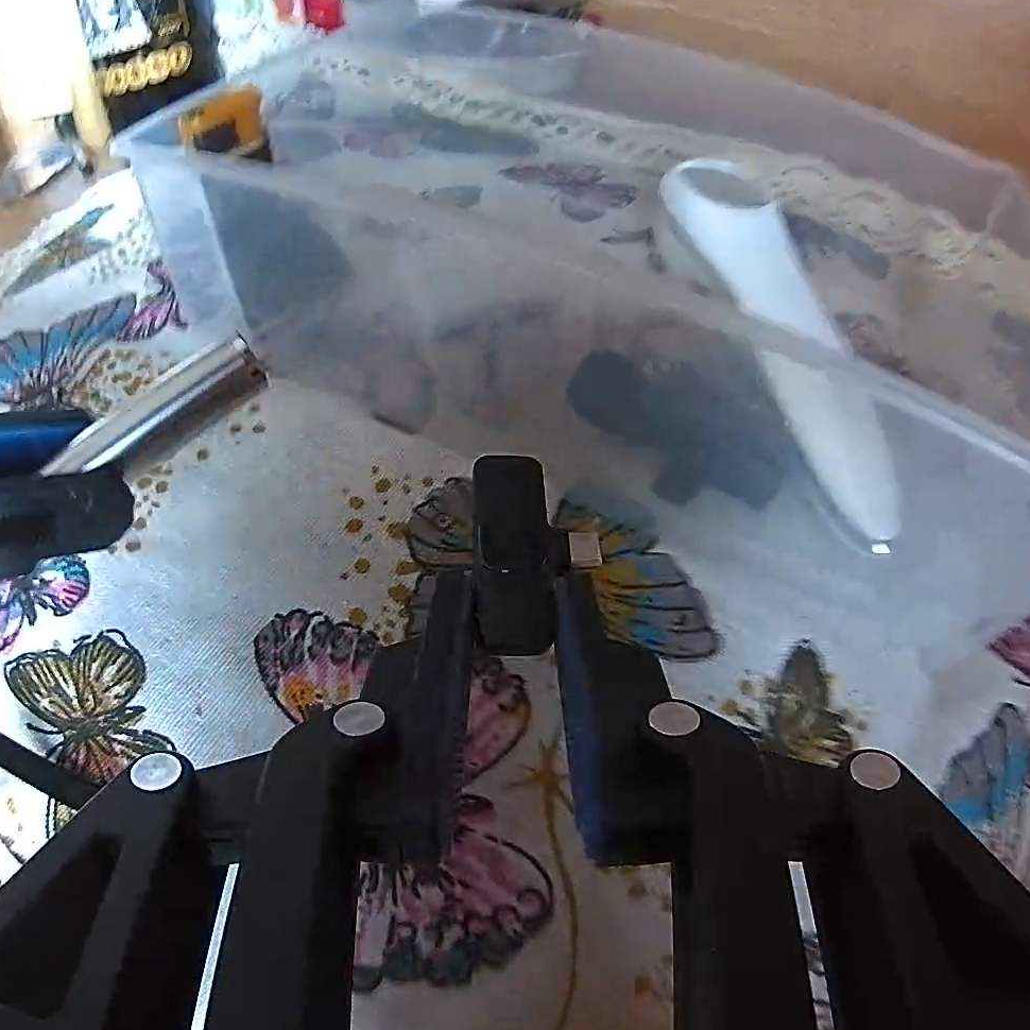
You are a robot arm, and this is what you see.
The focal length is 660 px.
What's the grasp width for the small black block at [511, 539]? 0.7in
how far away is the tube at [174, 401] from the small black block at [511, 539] 3.0in
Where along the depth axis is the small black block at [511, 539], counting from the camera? 5.0in
